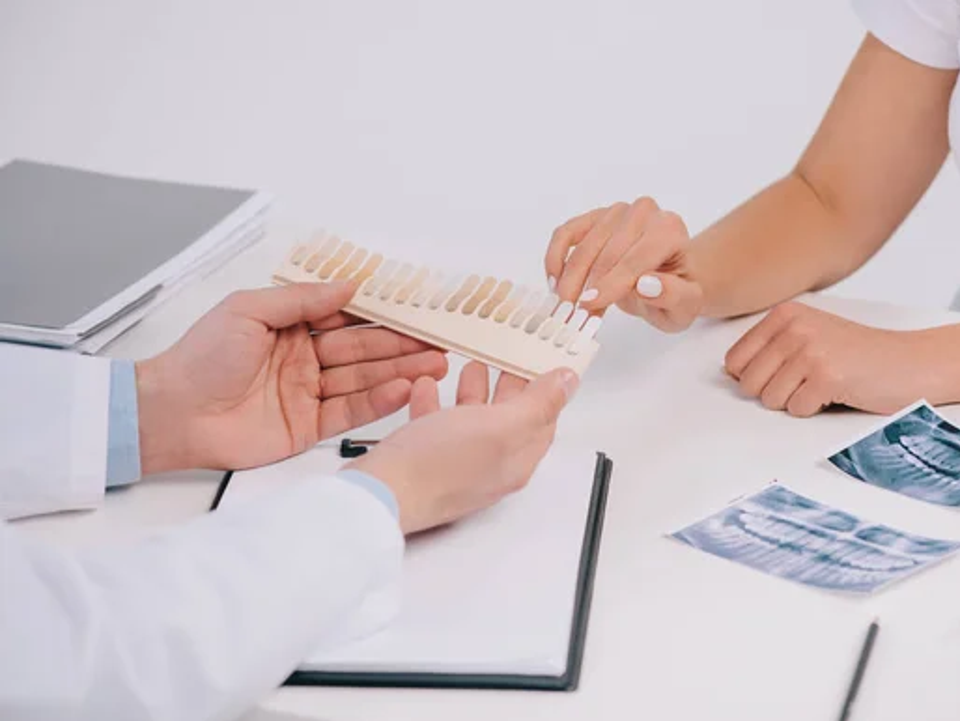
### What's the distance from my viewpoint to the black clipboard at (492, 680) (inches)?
Approximately 50 in.

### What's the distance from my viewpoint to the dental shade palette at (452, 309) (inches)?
Approximately 61 in.

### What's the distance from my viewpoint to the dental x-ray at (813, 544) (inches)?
Approximately 55 in.

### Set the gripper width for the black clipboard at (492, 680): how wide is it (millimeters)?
That'd be about 187 mm.

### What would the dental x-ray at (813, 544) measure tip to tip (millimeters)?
I'd say 171 mm.

